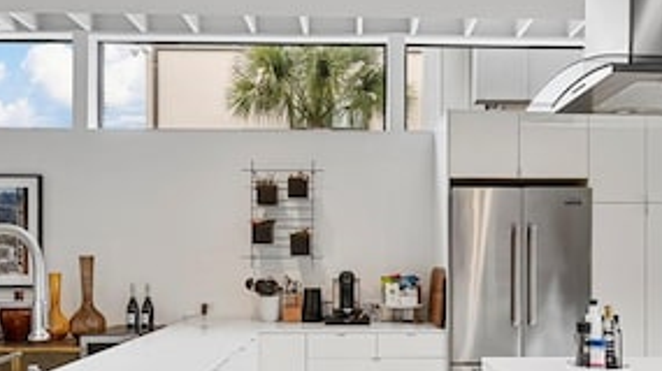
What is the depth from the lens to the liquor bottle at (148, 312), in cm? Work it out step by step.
Edges: (146, 284), (147, 332)
Actual size across the view ≈ 33.7 cm
Size in the image = √((147 − 146)² + (332 − 284)²) = 48 px
Focal length ≈ 720 px
Distance from the camera = focal length × actual size / size in the image = 720 × 33.7 / 48 = 505.5 cm
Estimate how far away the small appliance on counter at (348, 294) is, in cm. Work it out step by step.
Edges: (346, 270), (346, 325)
Actual size across the view ≈ 38.4 cm
Size in the image = 325 − 270 = 55 px
Distance from the camera = focal length × actual size / size in the image = 720 × 38.4 / 55 = 502.7 cm
